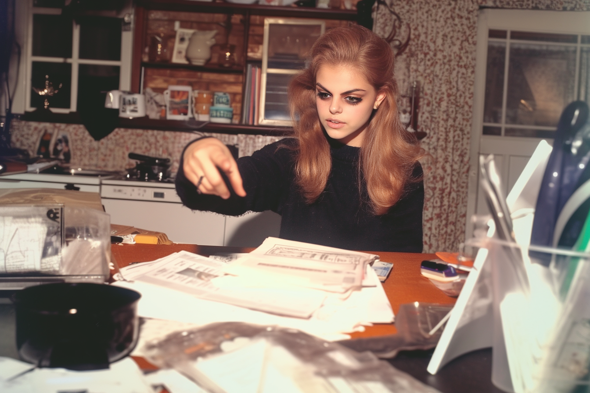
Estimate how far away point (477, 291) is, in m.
0.530
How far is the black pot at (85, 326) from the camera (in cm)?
46.2
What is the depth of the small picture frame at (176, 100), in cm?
319.1
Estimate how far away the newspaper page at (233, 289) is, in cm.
68.4
